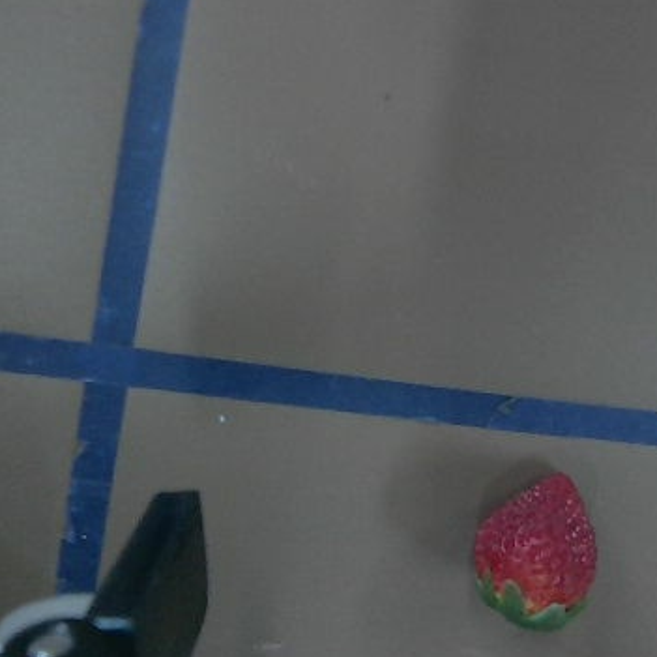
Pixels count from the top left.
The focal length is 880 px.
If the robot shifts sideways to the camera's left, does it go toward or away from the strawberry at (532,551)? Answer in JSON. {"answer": "away from"}
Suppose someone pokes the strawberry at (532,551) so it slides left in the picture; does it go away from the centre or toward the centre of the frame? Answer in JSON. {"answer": "toward the centre"}
